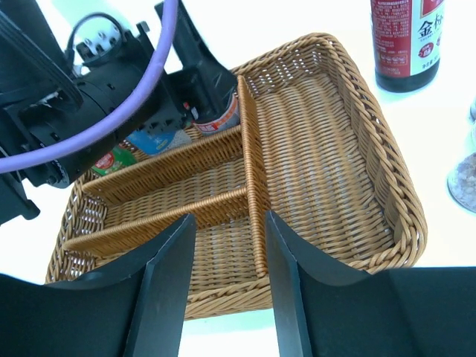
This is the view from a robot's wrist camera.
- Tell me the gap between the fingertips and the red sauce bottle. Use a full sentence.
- The straight-line distance between the gripper tips and the red sauce bottle is 0.250 m.
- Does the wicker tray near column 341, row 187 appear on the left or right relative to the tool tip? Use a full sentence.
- Relative to my fingers, the wicker tray near column 341, row 187 is on my right.
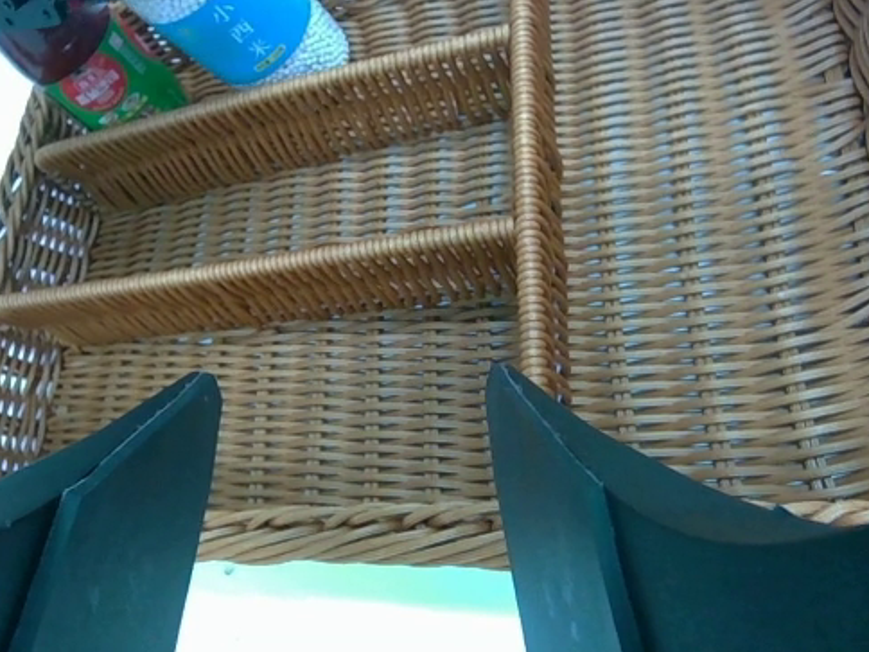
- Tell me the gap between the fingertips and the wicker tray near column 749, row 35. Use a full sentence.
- The straight-line distance between the gripper tips and the wicker tray near column 749, row 35 is 0.233 m.
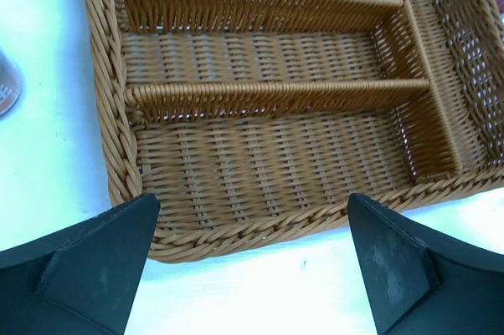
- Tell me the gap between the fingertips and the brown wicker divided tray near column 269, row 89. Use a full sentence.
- The straight-line distance between the gripper tips and the brown wicker divided tray is 0.110 m.
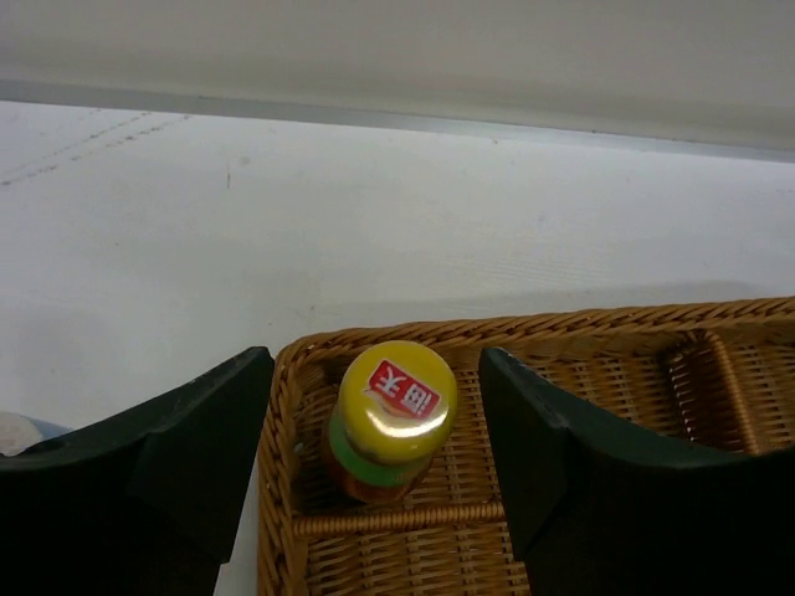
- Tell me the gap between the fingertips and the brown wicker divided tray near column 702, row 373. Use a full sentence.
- The straight-line distance between the gripper tips and the brown wicker divided tray is 0.253 m.
